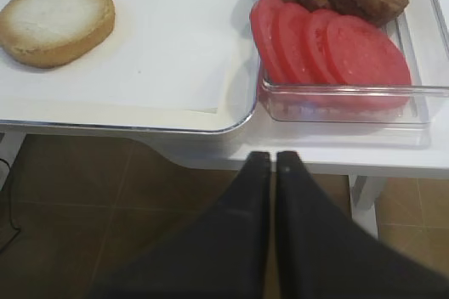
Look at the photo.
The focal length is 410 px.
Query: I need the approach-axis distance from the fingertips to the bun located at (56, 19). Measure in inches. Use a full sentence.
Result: The axial distance from the jaws to the bun located at (56, 19) is 9.6 inches.
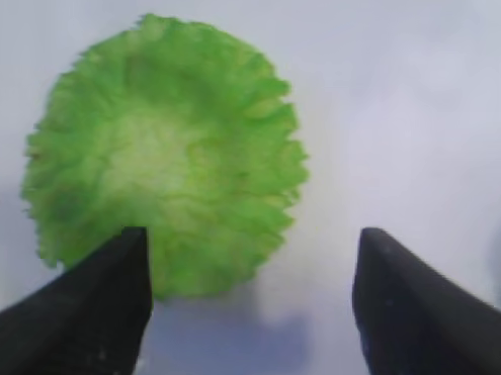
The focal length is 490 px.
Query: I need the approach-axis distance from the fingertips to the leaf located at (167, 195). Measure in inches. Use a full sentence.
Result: The axial distance from the jaws to the leaf located at (167, 195) is 3.0 inches.
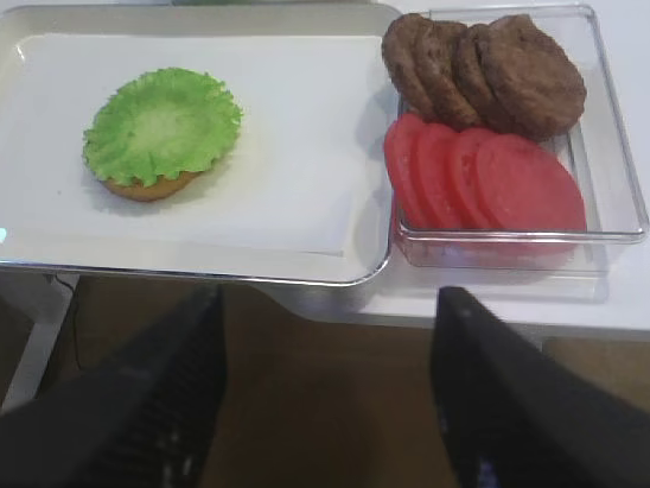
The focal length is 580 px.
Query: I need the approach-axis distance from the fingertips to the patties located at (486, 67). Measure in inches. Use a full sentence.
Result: The axial distance from the jaws to the patties located at (486, 67) is 10.6 inches.
